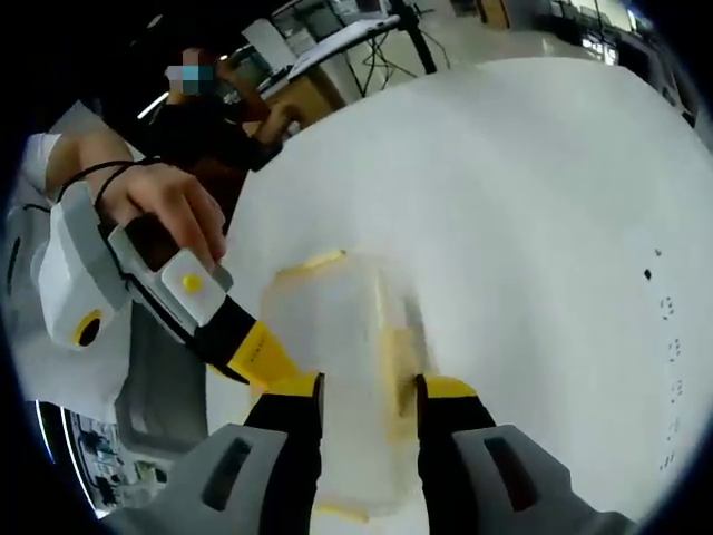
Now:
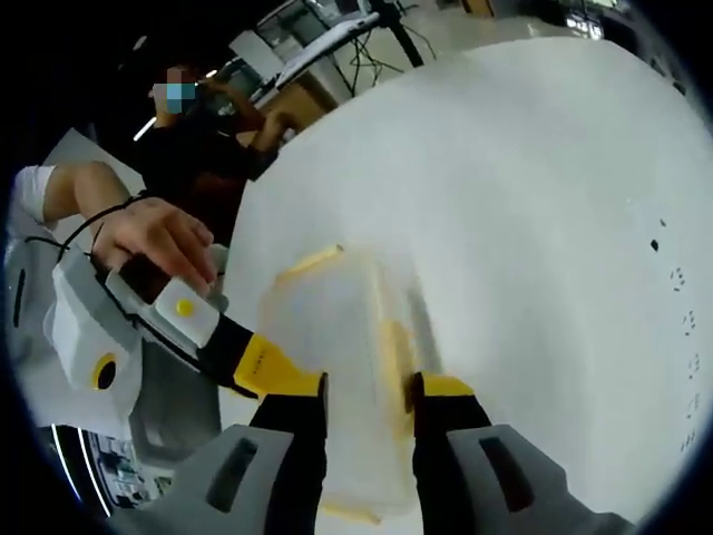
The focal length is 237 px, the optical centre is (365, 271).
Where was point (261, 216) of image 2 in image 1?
[261, 209]
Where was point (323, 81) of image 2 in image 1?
[333, 78]
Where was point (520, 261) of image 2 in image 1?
[517, 277]
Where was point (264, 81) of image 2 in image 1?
[273, 71]
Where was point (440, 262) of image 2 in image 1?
[439, 271]
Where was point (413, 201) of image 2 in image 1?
[417, 208]
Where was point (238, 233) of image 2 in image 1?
[237, 224]
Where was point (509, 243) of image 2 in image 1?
[508, 258]
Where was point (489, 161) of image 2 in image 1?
[495, 175]
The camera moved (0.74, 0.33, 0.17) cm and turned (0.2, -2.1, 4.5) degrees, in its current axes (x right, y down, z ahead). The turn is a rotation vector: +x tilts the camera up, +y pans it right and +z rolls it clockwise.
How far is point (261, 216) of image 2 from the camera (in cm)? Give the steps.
In image 1: (261, 209)
Lens distortion: too large to triangulate
Estimated depth ≈ 40.1 cm
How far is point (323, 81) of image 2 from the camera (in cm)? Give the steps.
In image 1: (333, 78)
Lens distortion: too large to triangulate
Estimated depth ≈ 155.4 cm
